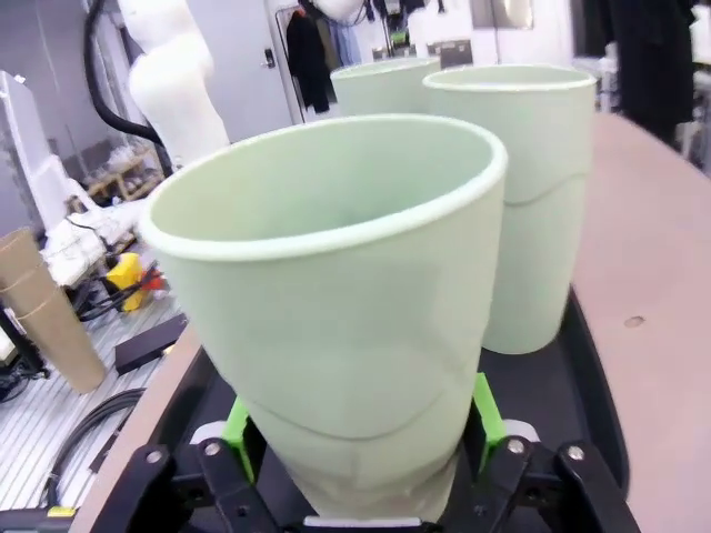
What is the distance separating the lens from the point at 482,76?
7.93 inches

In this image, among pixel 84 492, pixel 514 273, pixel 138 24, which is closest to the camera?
pixel 514 273

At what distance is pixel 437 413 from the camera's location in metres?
0.088

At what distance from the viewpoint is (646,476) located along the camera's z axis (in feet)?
0.484

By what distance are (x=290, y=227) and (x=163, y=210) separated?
4.4 centimetres

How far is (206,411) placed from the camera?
0.783ft

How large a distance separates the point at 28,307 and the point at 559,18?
434.6cm

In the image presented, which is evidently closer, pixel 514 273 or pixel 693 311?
pixel 514 273

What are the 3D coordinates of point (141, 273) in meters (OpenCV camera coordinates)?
(-0.393, -0.012, 0.656)

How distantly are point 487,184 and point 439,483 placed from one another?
0.326 ft

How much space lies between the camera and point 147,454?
0.292ft

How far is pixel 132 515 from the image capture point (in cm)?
6.8

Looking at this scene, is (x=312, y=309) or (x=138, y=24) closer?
(x=312, y=309)

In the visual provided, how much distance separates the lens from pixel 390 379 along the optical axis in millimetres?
74

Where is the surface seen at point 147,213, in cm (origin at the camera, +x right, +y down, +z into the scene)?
(-4.3, -1.4, 7.4)

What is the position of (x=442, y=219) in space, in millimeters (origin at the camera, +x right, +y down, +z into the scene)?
(12, -9, 57)

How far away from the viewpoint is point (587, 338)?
0.211 metres

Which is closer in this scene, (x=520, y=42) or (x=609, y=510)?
(x=609, y=510)

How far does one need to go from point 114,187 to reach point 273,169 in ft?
10.753

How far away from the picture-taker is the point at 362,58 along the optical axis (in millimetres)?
3480

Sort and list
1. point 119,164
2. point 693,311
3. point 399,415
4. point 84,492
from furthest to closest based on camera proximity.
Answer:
point 119,164
point 84,492
point 693,311
point 399,415

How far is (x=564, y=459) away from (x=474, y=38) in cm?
403.9

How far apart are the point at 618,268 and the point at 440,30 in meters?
3.756
